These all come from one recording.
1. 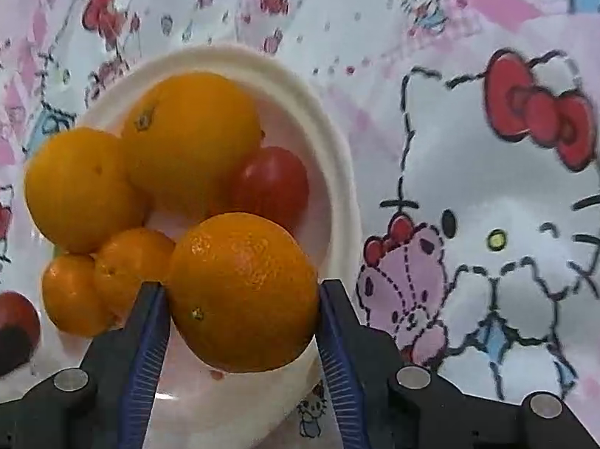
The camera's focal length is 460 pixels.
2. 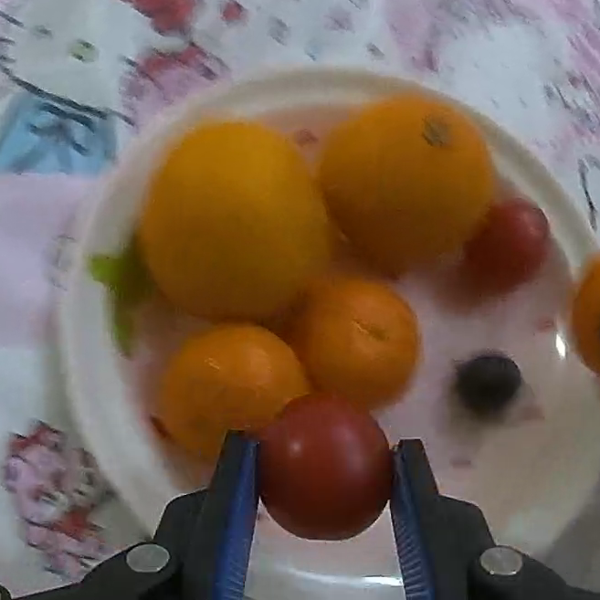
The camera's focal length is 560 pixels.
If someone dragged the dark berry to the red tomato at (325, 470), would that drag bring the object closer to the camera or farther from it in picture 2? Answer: closer
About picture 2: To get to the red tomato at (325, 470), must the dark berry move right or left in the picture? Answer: left
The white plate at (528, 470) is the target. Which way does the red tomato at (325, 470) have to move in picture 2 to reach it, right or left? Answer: right
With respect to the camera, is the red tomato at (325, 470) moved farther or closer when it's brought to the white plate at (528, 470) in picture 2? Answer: farther
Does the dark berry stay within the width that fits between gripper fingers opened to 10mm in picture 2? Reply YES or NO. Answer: NO
